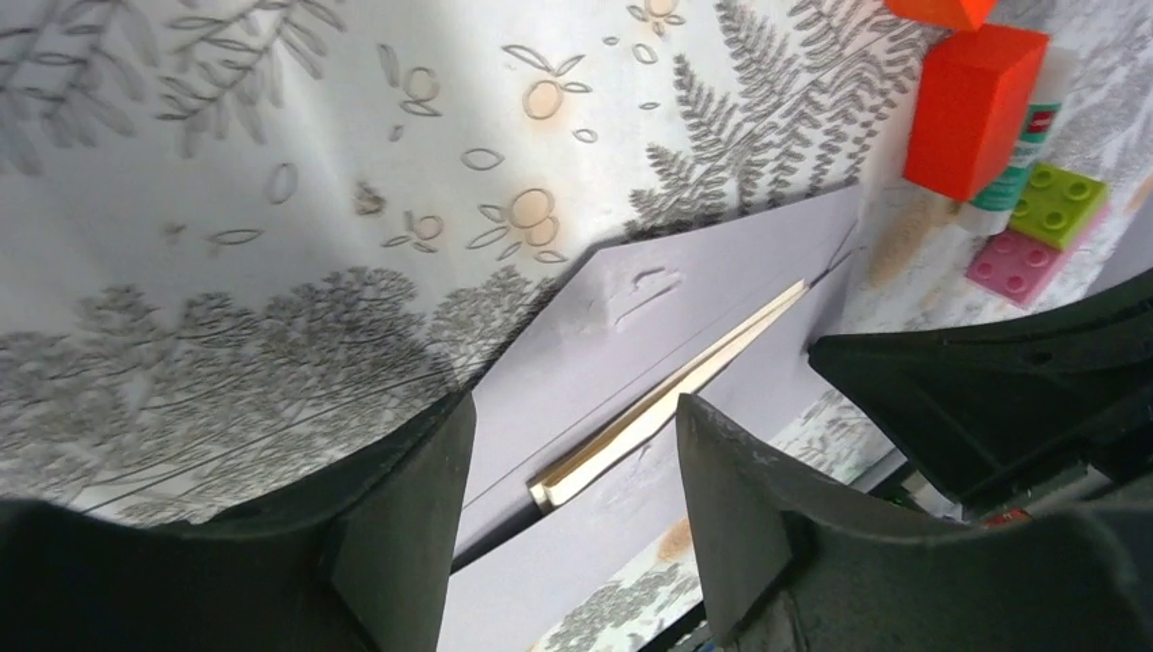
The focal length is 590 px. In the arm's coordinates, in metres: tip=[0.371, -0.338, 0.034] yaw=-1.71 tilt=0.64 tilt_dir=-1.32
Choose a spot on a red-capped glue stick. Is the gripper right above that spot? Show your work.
Red-capped glue stick: at (1001, 158)
Going straight down, the gripper lands at: (532, 365)
Gap right in the picture ≈ 0.178 m
Gap up in the picture ≈ 0.031 m
Picture right, in the arm's axes = (cos(yaw), sin(yaw)) = (cos(-1.71), sin(-1.71)) = (-0.139, -0.990)
Picture up, in the arm's axes = (-sin(yaw), cos(yaw)) = (0.990, -0.139)
Move = gap right × picture right + gap up × picture up = 0.178 × (-0.139, -0.990) + 0.031 × (0.990, -0.139) = (0.006, -0.181) m
Target = tip + move = (0.371, -0.338) + (0.006, -0.181) = (0.377, -0.519) m
Distance to move = √(0.006² + (-0.181)²) = 0.181 m
Lined up (within 0.02 m)? 0.181 ≥ 0.02, so no
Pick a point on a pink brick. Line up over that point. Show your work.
Pink brick: at (1013, 261)
Going straight down, the gripper lands at: (532, 365)
Gap right in the picture ≈ 0.286 m
Gap up in the picture ≈ -0.051 m (as if seen from straight overhead; perspective puts the point's pixel above the landing spot)
Picture right, in the arm's axes = (cos(yaw), sin(yaw)) = (cos(-1.71), sin(-1.71)) = (-0.139, -0.990)
Picture up, in the arm's axes = (-sin(yaw), cos(yaw)) = (0.990, -0.139)
Move = gap right × picture right + gap up × picture up = 0.286 × (-0.139, -0.990) + (-0.051) × (0.990, -0.139) = (-0.090, -0.276) m
Target = tip + move = (0.371, -0.338) + (-0.090, -0.276) = (0.281, -0.614) m
Distance to move = √((-0.090)² + (-0.276)²) = 0.290 m
Lined up to begin with (within 0.02 m)? 0.290 ≥ 0.02, so no
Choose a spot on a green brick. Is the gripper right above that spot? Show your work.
Green brick: at (1058, 204)
Going straight down, the gripper lands at: (532, 365)
Gap right in the picture ≈ 0.287 m
Gap up in the picture ≈ -0.016 m (as if seen from straight overhead; perspective puts the point's pixel above the landing spot)
Picture right, in the arm's axes = (cos(yaw), sin(yaw)) = (cos(-1.71), sin(-1.71)) = (-0.139, -0.990)
Picture up, in the arm's axes = (-sin(yaw), cos(yaw)) = (0.990, -0.139)
Move = gap right × picture right + gap up × picture up = 0.287 × (-0.139, -0.990) + (-0.016) × (0.990, -0.139) = (-0.056, -0.282) m
Target = tip + move = (0.371, -0.338) + (-0.056, -0.282) = (0.315, -0.620) m
Distance to move = √((-0.056)² + (-0.282)²) = 0.288 m
Lined up (within 0.02 m)? 0.288 ≥ 0.02, so no
